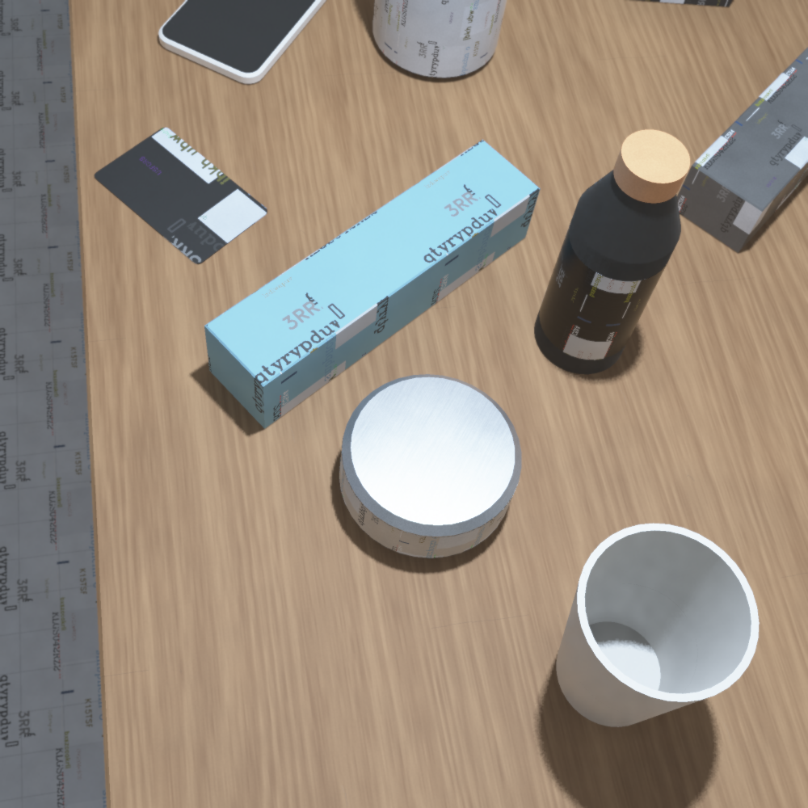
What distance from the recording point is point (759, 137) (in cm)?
62.6

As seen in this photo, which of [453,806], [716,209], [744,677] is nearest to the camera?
[453,806]

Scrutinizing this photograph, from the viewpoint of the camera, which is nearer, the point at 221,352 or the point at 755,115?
the point at 221,352

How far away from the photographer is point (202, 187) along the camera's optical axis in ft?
2.033

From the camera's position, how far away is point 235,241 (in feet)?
1.985

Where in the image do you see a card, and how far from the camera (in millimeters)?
(181, 195), 616 millimeters

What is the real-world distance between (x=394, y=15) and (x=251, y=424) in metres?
0.265

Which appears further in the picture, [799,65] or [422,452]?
[799,65]

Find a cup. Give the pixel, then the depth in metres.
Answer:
[654,625], 0.501 metres

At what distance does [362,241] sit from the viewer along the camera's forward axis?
0.558m

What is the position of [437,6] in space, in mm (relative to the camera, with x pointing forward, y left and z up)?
(625, -19, 225)

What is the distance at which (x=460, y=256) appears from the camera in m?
0.574

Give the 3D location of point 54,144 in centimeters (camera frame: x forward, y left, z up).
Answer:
(160.4, 50.7, 37.7)

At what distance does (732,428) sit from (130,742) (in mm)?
334

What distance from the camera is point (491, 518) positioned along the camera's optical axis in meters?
0.504

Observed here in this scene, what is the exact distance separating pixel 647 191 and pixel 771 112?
21.3cm

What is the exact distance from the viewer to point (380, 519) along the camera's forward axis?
49.9cm

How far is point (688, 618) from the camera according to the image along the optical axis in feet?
1.565

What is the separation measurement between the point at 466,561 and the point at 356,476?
0.070 meters
